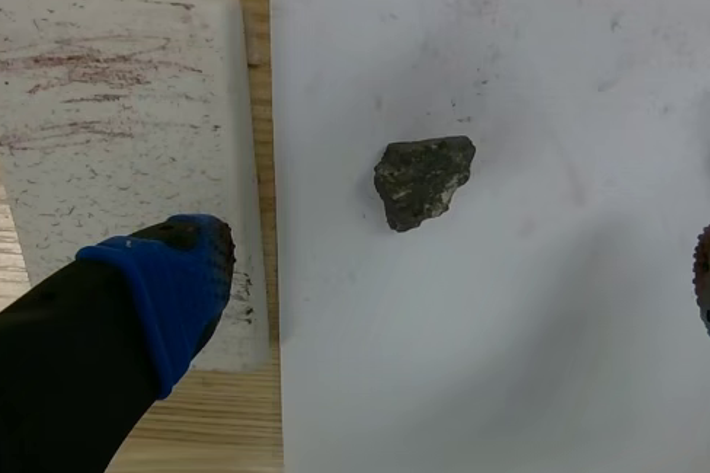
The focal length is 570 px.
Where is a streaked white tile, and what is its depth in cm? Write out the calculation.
Location: (93, 144)
Edges: (5, 187), (255, 165)
Span in pixels = √((255 − 5)² + (187 − 165)²) = 251 px
Actual span ≈ 6.1 cm
Distance = focal length × actual span ÷ span in pixels = 570 × 6.1 ÷ 251 = 13.9 cm
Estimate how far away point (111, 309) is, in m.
0.079
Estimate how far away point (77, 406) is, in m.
0.073
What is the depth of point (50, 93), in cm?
12.9
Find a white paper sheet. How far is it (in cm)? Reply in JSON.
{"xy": [528, 392], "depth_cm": 17.7}
